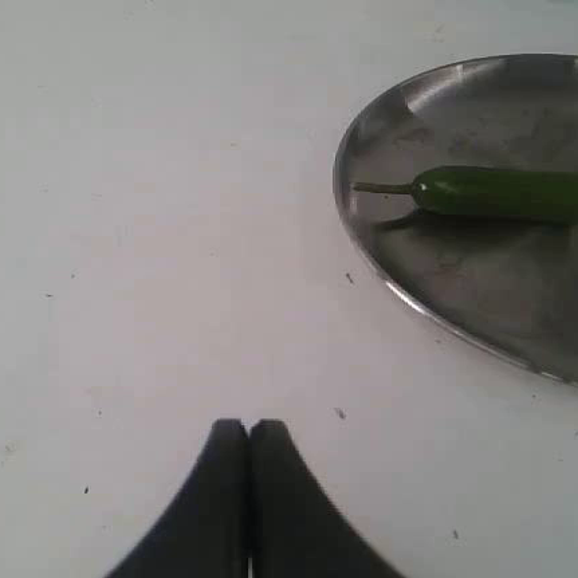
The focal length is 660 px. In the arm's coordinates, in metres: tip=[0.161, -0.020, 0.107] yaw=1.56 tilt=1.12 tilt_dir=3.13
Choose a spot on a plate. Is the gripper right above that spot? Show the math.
Plate: at (570, 302)
Going straight down, the gripper lands: below the picture
Gap right in the picture ≈ 0.145 m
Gap up in the picture ≈ 0.141 m
Picture right, in the arm's axes = (cos(yaw), sin(yaw)) = (cos(1.56), sin(1.56)) = (0.011, 1.000)
Picture up, in the arm's axes = (-sin(yaw), cos(yaw)) = (-1.000, 0.011)
Move = gap right × picture right + gap up × picture up = 0.145 × (0.011, 1.000) + 0.141 × (-1.000, 0.011) = (-0.139, 0.147) m
Target = tip + move = (0.161, -0.020) + (-0.139, 0.147) = (0.022, 0.127) m
Length of the move = √((-0.139)² + 0.147²) = 0.202 m
Lined up (within 0.02 m)? 0.202 ≥ 0.02, so no
